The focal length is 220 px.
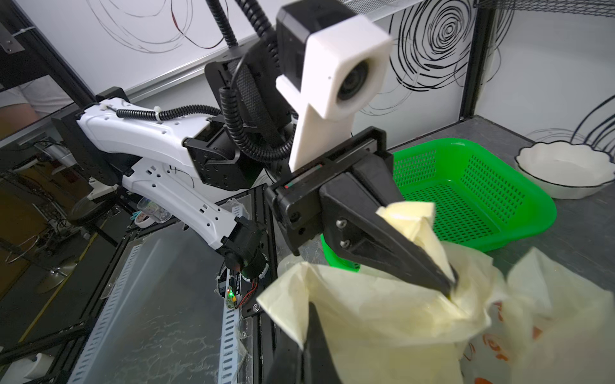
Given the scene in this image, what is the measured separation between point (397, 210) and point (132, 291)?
2.517 ft

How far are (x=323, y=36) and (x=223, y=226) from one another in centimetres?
38.7

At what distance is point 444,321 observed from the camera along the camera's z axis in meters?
0.098

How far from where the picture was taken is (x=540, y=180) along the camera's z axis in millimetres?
423

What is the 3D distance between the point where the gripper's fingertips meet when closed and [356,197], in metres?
0.065

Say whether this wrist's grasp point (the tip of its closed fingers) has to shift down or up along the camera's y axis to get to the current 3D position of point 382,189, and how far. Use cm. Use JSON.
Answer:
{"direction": "up", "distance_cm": 5.2}

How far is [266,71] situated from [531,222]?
451 mm

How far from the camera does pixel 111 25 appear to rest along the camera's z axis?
0.460 m

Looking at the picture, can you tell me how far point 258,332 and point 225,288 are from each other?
5.54 inches

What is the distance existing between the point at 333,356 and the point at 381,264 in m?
0.061

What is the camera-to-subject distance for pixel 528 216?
360 mm

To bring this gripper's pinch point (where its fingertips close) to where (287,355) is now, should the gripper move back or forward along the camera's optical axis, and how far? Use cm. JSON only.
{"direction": "back", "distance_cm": 3.0}

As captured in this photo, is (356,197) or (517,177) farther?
(517,177)

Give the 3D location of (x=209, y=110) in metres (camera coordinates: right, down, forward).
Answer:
(-0.112, -0.092, 0.262)

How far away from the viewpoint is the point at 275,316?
0.254ft

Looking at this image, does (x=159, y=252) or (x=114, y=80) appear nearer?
(x=114, y=80)

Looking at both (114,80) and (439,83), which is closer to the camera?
(114,80)

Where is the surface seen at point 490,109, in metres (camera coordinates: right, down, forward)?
(0.588, -0.238, 0.666)

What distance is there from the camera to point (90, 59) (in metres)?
0.483

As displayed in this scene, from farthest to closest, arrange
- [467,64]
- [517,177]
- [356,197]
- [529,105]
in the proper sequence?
[467,64] → [529,105] → [517,177] → [356,197]

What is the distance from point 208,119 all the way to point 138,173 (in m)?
0.186

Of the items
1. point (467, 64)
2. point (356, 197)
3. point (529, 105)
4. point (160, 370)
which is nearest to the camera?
point (356, 197)

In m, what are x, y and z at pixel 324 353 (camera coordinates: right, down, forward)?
(0.007, 0.046, 0.065)

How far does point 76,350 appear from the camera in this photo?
527mm

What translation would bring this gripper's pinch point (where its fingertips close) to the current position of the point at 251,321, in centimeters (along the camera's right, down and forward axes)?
(-10.5, 20.2, 35.2)

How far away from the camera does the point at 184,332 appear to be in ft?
1.558

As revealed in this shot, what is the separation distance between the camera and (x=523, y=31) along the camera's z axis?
531 millimetres
